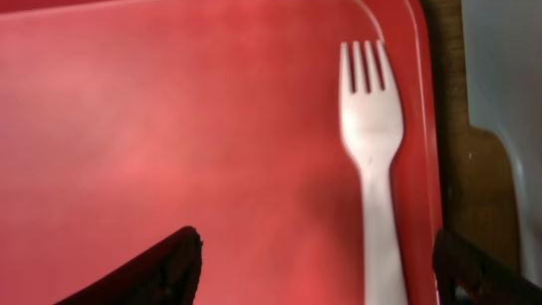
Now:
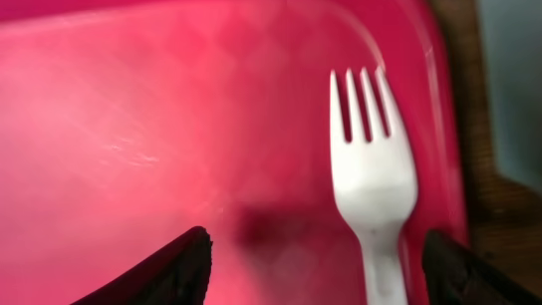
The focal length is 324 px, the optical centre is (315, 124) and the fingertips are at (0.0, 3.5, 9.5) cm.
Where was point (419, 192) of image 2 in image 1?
[405, 131]
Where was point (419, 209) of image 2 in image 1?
[406, 147]
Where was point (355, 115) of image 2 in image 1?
[359, 74]
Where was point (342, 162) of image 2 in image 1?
[348, 108]
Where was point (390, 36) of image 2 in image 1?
[388, 15]
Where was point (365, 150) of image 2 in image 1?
[366, 98]
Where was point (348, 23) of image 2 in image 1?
[357, 4]
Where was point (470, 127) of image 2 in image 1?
[449, 89]
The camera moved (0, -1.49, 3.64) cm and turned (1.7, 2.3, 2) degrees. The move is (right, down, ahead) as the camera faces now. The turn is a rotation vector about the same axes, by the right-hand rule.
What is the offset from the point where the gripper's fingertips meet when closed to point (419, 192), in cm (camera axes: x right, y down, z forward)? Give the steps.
Same point in image 1: (405, 131)
Lens distortion: small
Without the rotation = (405, 131) rotated by (-1.7, -2.3, -2) degrees = (392, 138)
Disparity in y = 138 - 192 = -54 px
Pixels from centre = 138 - 124 = 14 px
Depth = (focal length * move down - pixels from centre * move ahead) / disparity = (324 * (-1.49) - 14 * 3.64) / (-54) = (-482.76 - 50.96) / (-54) = -533.72 / (-54) = 9.9 cm
Right of the camera = (x - centre x) * depth / focal length = (419 - 315) * 9.9 / 324 = 3.2 cm
Down from the camera = (y - centre y) * depth / focal length = (192 - 124) * 9.9 / 324 = 2.1 cm
From the fingertips = (right, down, depth) - fingertips = (3.2, 2.1, 9.9) - (0.0, 3.5, 9.5) = (3.2, -1.4, 0.4) cm
Between the fingers? maybe
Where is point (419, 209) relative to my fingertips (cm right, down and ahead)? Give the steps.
Same point in image 1: (406, 147)
Lens distortion: small
Without the rotation = (406, 147) rotated by (-1.7, -2.3, -2) degrees = (393, 153)
Disparity in y = 153 - 209 = -56 px
Pixels from centre = 153 - 124 = 29 px
Depth = (focal length * move down - pixels from centre * move ahead) / disparity = (324 * (-1.49) - 29 * 3.64) / (-56) = (-482.76 - 105.56) / (-56) = -588.32 / (-56) = 10.5 cm
Right of the camera = (x - centre x) * depth / focal length = (419 - 315) * 10.5 / 324 = 3.4 cm
Down from the camera = (y - centre y) * depth / focal length = (209 - 124) * 10.5 / 324 = 2.8 cm
From the fingertips = (right, down, depth) - fingertips = (3.4, 2.8, 10.5) - (0.0, 3.5, 9.5) = (3.4, -0.7, 1.0) cm
Between the fingers? maybe
